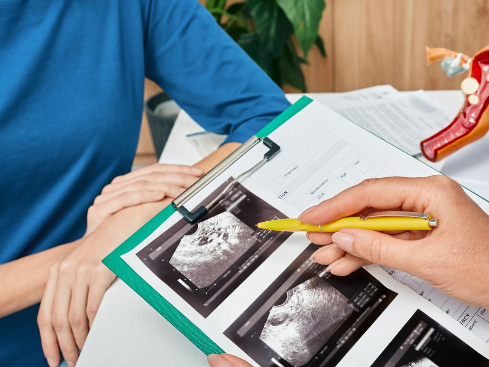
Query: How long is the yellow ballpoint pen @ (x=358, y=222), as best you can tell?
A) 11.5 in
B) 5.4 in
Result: B
